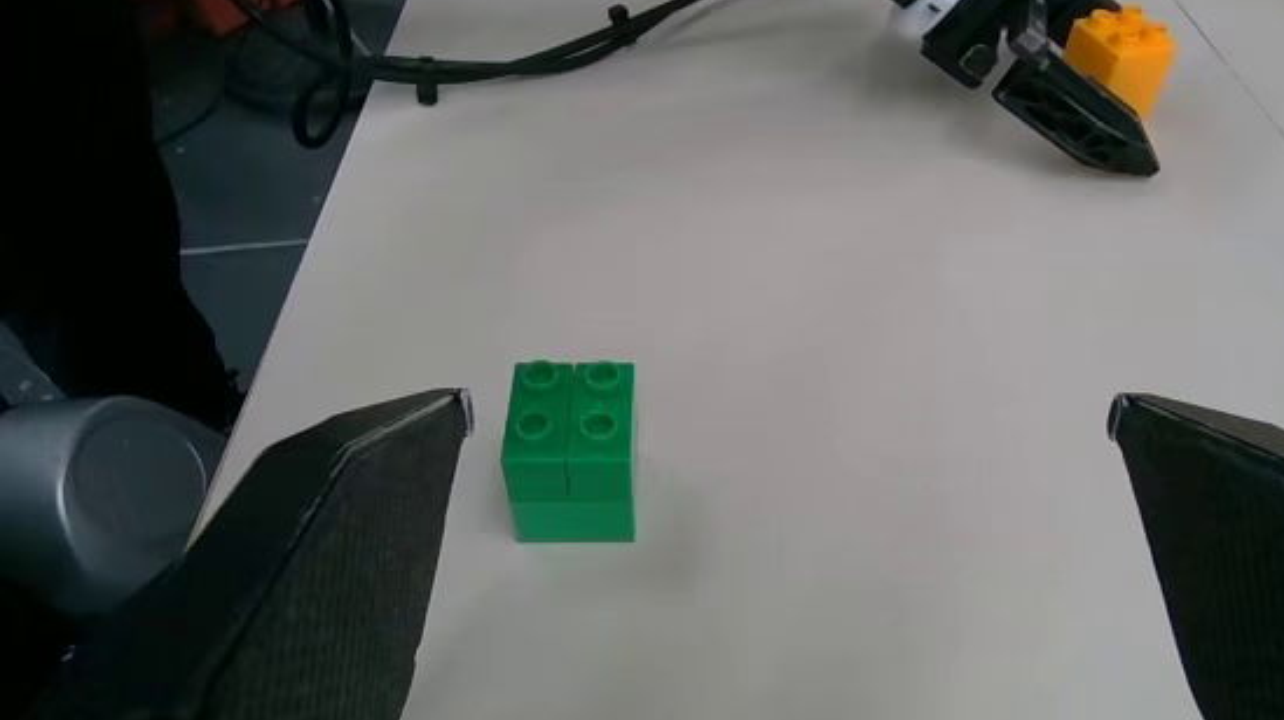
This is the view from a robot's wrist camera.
I'm curious how wide the green cube at (574,454) is. Measure in mm. Number only. -> 29
Report the depth value at the orange-yellow cube at (1119,47). Measure in mm. Number only. -> 357
Distance, the orange-yellow cube at (1119,47) to the green cube at (574,454) in mm? Number only. -> 272
How wide is the orange-yellow cube at (1119,47) from the gripper's point of view in mm? Number only. -> 42
how big is the green cube at (574,454) lengthwise
Measure in mm. Number only. -> 45
